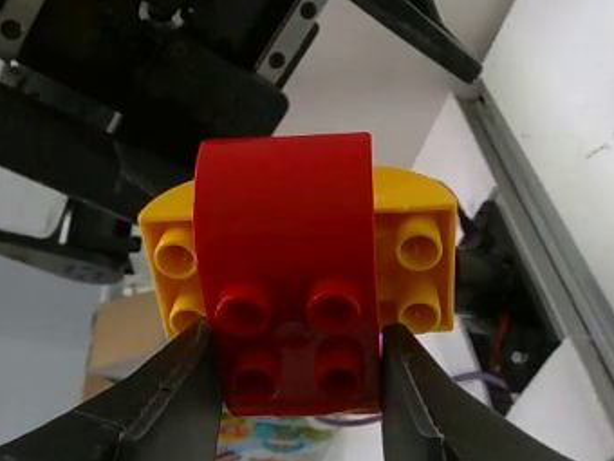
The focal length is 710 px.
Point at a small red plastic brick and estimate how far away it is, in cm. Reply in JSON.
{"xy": [284, 205], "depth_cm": 12.1}
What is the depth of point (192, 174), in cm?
21.6
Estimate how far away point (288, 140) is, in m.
0.129
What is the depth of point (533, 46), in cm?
71.0
